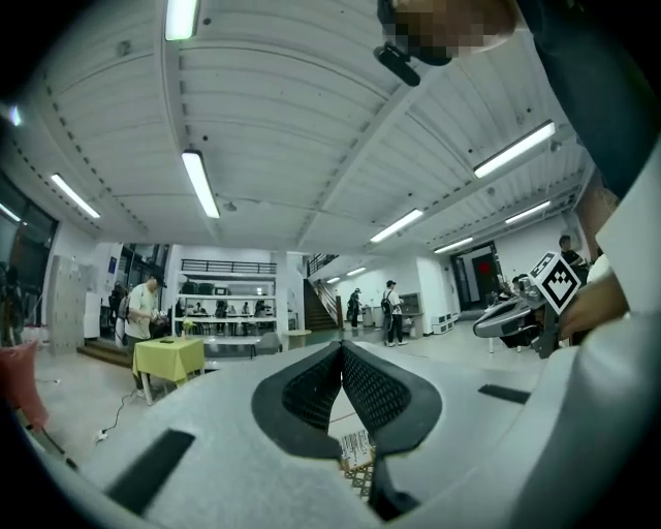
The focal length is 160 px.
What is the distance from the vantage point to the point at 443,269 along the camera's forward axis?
5.038 meters

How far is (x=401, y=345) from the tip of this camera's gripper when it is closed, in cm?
428.6

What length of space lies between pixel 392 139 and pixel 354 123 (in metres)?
0.500

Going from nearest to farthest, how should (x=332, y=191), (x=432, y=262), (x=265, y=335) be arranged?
(x=332, y=191), (x=265, y=335), (x=432, y=262)

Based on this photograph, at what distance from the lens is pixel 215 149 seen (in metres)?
1.257

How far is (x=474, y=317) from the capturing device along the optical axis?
4.466 m

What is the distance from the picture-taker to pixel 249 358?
2.614 metres

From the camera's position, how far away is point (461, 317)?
16.011ft

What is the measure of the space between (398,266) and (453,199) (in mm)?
2847

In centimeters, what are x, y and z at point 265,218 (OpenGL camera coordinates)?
(-138.6, 89.4, -281.6)

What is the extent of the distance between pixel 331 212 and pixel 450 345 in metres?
3.809

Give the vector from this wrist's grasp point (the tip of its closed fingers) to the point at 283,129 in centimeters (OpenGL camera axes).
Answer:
(-55.8, 143.3, -114.7)

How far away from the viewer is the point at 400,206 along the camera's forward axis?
2.801m

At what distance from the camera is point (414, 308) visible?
4294 mm

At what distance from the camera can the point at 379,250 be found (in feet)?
15.902

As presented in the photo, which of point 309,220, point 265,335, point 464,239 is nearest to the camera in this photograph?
point 265,335

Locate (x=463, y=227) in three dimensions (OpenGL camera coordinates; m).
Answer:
(3.628, 1.060, -3.740)

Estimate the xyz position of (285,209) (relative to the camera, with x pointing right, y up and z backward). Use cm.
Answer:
(-91.9, 98.4, -261.6)

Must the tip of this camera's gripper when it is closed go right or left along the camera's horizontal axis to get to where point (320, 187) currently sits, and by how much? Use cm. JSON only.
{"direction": "left", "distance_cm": 25.8}

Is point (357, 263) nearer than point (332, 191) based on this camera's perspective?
No

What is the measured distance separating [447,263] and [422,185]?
4342 millimetres

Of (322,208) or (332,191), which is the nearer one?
(332,191)

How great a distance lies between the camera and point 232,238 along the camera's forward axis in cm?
323.4

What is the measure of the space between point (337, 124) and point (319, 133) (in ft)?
0.687

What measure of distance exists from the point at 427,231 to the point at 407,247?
2.794 ft

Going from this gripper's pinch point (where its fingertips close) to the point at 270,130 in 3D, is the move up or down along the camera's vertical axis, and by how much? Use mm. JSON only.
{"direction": "up", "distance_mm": 1425}

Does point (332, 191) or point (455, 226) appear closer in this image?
point (332, 191)
